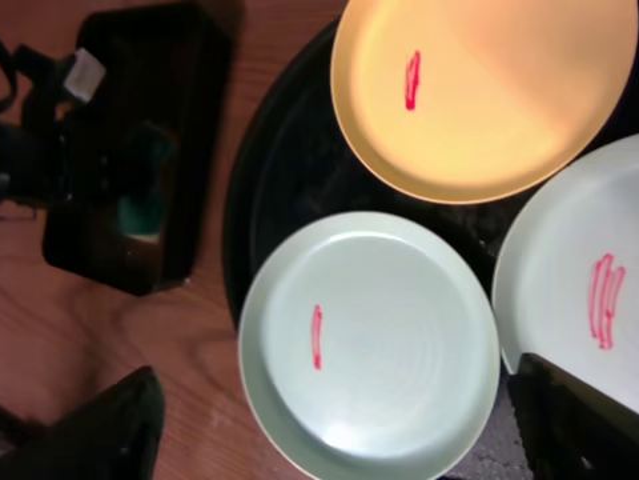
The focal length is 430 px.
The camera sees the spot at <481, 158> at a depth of 28.1 centimeters.
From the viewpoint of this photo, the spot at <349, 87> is 31.6 centimeters away.
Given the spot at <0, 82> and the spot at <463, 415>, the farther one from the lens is the spot at <0, 82>.
